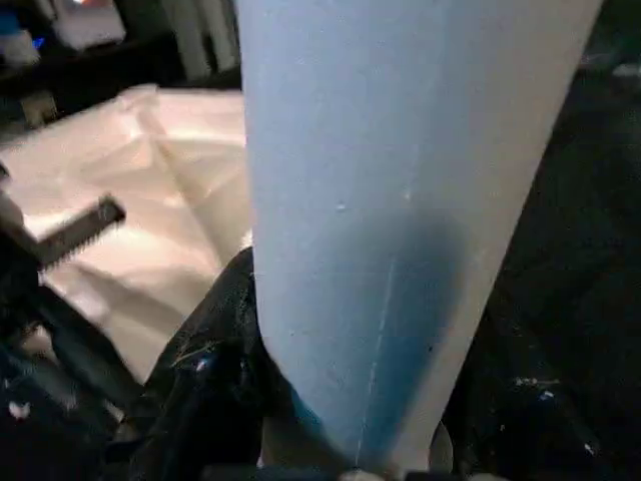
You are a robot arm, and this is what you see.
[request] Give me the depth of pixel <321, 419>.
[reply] 7.0 centimeters
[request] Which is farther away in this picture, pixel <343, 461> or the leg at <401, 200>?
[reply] pixel <343, 461>
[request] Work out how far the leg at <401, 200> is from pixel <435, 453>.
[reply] 6.2 centimeters
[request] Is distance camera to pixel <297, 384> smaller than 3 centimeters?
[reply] no
